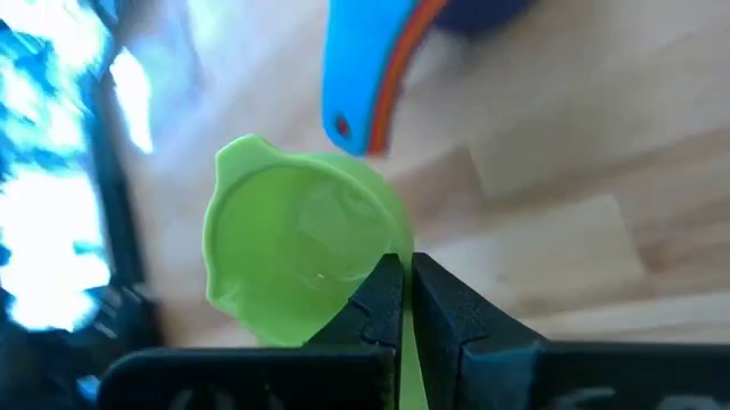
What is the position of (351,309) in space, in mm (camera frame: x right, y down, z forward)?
(-4, 20, 71)

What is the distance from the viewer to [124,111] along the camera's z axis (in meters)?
0.49

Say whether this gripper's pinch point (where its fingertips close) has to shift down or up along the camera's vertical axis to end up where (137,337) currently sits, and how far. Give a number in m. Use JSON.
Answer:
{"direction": "down", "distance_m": 0.140}

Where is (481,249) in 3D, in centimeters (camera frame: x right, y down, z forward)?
(5.4, 2.2, 18.5)

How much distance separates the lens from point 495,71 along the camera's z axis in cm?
17.4

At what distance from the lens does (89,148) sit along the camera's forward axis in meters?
0.52

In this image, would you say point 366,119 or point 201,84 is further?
point 201,84

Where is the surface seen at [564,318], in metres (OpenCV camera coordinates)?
(0.084, 0.050, 0.162)

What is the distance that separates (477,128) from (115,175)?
506 mm

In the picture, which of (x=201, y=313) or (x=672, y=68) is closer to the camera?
(x=672, y=68)

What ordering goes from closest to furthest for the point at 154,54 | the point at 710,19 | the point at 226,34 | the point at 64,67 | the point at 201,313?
1. the point at 710,19
2. the point at 226,34
3. the point at 201,313
4. the point at 154,54
5. the point at 64,67

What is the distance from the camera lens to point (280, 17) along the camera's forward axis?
10.70 inches

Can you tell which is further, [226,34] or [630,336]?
[226,34]

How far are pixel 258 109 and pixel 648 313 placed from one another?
0.28 metres

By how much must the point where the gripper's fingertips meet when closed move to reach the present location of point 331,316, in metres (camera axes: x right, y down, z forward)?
(-0.025, 0.020, 0.020)

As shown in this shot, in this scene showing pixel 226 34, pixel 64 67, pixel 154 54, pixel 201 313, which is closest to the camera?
pixel 226 34

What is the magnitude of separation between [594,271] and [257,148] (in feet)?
0.46

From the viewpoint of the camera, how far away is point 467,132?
0.18 metres

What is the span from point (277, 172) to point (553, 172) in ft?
0.38

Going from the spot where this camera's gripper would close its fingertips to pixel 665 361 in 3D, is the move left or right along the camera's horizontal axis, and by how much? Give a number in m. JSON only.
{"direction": "right", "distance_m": 0.017}

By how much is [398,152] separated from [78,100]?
54.9cm

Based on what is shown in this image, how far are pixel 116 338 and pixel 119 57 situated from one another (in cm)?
35.8

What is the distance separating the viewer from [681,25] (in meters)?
0.13

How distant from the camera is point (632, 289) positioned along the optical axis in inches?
5.73

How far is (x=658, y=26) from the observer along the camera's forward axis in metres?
0.14

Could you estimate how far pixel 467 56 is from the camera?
183mm

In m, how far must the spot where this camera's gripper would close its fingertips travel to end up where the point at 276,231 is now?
0.05
